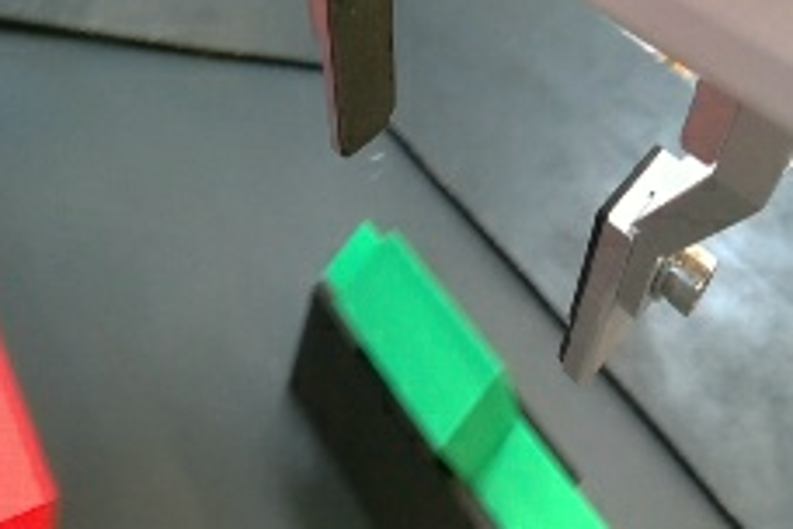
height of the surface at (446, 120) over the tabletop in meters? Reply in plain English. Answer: It's 0.034 m up.
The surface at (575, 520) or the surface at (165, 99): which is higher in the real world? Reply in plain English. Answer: The surface at (575, 520) is higher.
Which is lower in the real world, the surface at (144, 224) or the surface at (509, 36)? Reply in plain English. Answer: The surface at (144, 224) is lower.
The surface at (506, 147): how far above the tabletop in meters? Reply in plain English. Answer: Its height is 0.047 m.
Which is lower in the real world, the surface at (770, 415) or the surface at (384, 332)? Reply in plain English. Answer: The surface at (770, 415) is lower.
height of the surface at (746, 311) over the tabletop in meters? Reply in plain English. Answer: It's 0.075 m up.
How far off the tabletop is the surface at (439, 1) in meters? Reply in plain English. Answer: Its height is 0.084 m.
